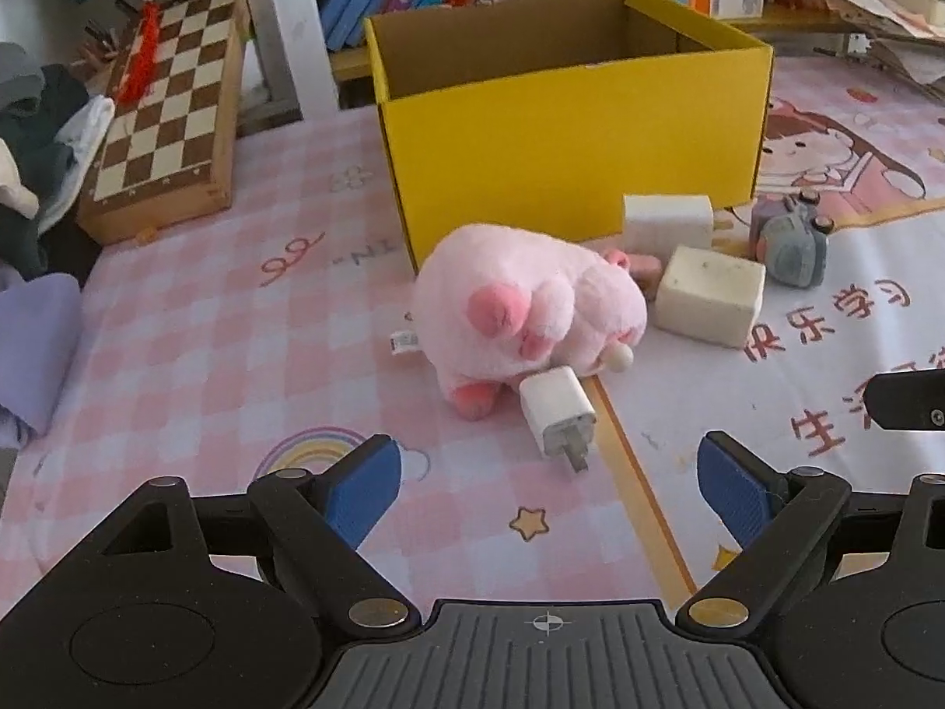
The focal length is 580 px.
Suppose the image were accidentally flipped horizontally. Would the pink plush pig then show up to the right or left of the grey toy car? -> Right
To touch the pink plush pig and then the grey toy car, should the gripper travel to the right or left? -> Right
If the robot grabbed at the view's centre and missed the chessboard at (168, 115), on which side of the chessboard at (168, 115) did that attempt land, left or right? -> Right
